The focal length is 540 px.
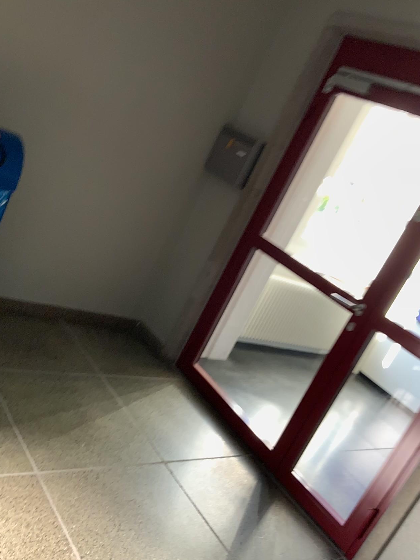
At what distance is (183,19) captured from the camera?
123 inches

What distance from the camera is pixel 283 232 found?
410cm

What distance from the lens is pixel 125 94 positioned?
3149 millimetres

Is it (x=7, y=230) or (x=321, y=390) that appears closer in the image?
(x=321, y=390)

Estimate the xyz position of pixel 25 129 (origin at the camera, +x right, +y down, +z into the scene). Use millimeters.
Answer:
(-1000, -812, 2916)

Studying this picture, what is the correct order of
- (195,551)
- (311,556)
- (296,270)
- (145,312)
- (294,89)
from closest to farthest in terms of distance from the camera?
(195,551)
(311,556)
(296,270)
(294,89)
(145,312)

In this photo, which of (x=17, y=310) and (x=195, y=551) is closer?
(x=195, y=551)

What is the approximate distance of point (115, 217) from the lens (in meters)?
3.51

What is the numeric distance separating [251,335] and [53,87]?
8.54ft

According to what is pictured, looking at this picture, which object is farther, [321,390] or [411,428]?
[321,390]

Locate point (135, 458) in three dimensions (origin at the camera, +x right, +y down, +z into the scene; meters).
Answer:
(-0.35, 0.85, 2.55)

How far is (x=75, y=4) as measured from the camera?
276 centimetres

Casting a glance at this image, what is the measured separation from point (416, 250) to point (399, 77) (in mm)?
971

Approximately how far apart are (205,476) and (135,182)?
1.85m

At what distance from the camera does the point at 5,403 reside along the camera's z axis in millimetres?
2465

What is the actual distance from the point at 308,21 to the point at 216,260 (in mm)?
1611

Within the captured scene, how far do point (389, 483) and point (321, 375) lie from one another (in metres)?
0.63

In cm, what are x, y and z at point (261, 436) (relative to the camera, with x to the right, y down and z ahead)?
(37, 111, 382)

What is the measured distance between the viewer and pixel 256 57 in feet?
11.6

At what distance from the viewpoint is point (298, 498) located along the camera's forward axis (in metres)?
2.81

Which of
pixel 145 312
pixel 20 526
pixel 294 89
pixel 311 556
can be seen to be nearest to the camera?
pixel 20 526

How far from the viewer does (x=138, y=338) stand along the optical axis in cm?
388

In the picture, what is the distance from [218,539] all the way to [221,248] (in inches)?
71.8
